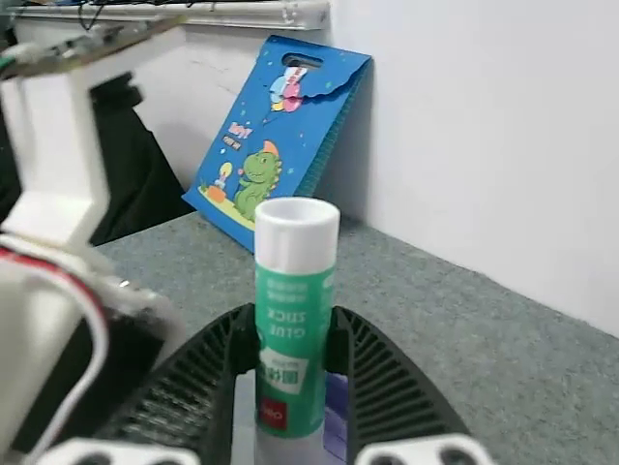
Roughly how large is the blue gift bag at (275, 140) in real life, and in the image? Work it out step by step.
Physical size ~ 27.4 cm
Edges: (228, 232), (325, 46)
Apparent size = sqrt((325 - 228)**2 + (232 - 46)**2) = 210 px
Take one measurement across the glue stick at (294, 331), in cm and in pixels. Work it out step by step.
Physical size ~ 1.9 cm
Edges: (257, 331), (327, 331)
Apparent size = 327 - 257 = 70 px
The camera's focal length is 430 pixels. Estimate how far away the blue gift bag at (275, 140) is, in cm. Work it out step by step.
Depth = focal length * physical size / apparent size = 430 * 27.4 / 210 = 56.1 cm
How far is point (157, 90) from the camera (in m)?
1.040
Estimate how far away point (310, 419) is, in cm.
12.5
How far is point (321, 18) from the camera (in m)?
0.562
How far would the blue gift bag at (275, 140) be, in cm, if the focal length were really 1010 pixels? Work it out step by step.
Depth = focal length * physical size / apparent size = 1010 * 27.4 / 210 = 131.8 cm
